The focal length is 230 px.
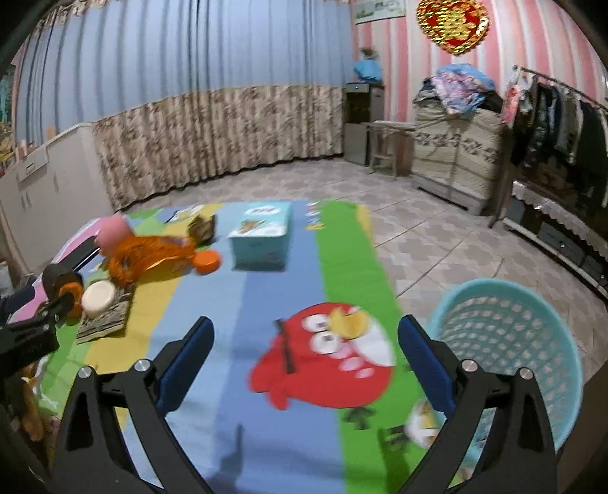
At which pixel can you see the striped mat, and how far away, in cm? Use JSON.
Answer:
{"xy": [274, 288], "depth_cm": 26.8}

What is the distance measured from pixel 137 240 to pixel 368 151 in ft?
8.745

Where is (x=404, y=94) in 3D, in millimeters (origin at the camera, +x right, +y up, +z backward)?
(1113, 1719, -2015)

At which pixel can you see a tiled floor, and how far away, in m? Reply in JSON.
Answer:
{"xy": [436, 243], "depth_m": 1.204}

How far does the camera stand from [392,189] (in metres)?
1.938

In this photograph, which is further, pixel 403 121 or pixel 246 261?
pixel 403 121

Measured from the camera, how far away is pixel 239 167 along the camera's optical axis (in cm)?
236.3

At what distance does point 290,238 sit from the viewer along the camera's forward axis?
13.45 inches

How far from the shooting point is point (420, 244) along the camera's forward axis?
1.193m

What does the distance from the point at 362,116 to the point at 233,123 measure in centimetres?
143.6

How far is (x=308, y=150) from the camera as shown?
266.3cm

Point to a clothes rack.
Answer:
(562, 125)

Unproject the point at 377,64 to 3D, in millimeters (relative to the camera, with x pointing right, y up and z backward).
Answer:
(849, 2161, -2004)

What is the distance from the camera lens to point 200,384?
0.164 meters

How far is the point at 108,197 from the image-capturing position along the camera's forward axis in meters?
1.399

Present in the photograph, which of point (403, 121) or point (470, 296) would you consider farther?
point (403, 121)

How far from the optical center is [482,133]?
3.953 feet

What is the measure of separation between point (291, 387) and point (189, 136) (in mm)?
2346

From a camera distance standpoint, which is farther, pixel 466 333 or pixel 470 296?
pixel 466 333

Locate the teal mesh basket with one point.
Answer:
(509, 342)

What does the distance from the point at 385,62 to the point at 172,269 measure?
2991 millimetres
